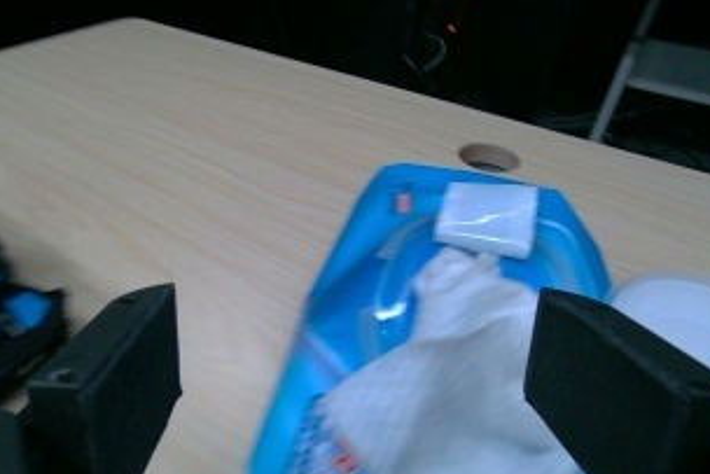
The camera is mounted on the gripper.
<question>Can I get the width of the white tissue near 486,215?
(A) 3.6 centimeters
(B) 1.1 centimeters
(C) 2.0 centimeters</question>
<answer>A</answer>
